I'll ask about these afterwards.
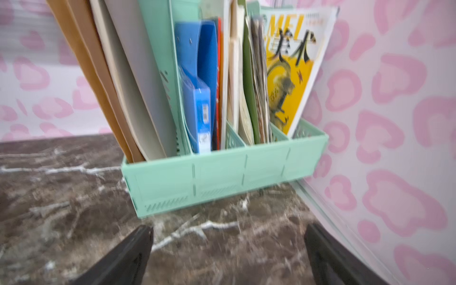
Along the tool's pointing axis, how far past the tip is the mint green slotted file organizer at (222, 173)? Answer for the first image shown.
The mint green slotted file organizer at (222, 173) is 134mm ahead.

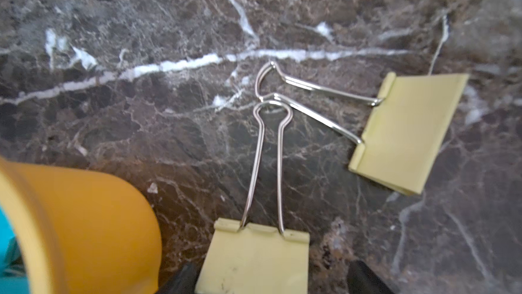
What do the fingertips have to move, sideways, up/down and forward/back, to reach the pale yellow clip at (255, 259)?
8mm to the left, 4mm up and 4mm forward in the hand's frame.

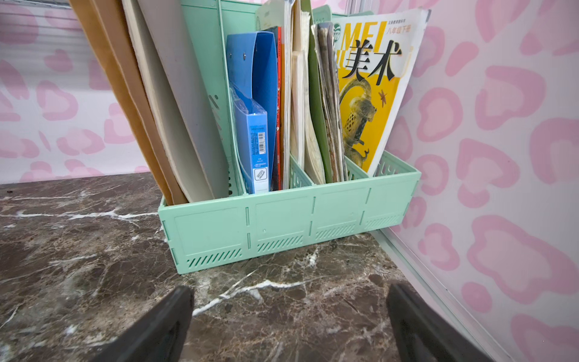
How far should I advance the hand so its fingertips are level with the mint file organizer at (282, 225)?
About 136mm, forward only.

